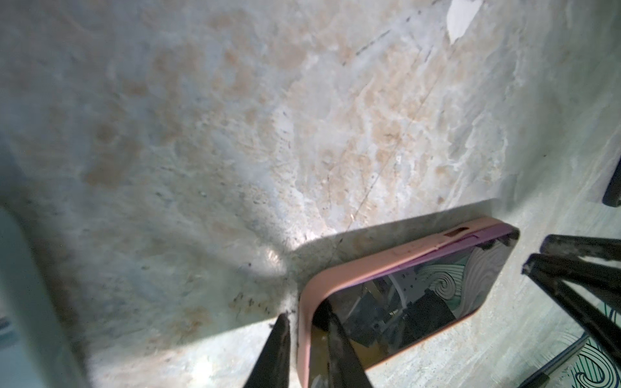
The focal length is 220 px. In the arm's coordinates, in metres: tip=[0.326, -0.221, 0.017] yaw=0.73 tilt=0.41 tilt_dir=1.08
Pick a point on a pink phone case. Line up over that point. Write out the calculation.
Pink phone case: pixel (350, 274)
Spot straight below the gripper: (304, 325)
Gap right in the picture ≈ 0.022 m
Gap up in the picture ≈ 0.019 m
Picture right, in the arm's axes = (cos(yaw), sin(yaw)) = (cos(0.73), sin(0.73)) = (0.745, 0.667)
Picture up, in the arm's axes = (-sin(yaw), cos(yaw)) = (-0.667, 0.745)
Move = gap right · picture right + gap up · picture up = 0.022 · (0.745, 0.667) + 0.019 · (-0.667, 0.745) = (0.004, 0.029) m
New position = tip + move = (0.326, -0.221) + (0.004, 0.029) = (0.330, -0.192) m
Length of the move = √(0.004² + 0.029²) = 0.029 m
Lined up to begin with (within 0.02 m)? 0.029 ≥ 0.02, so no
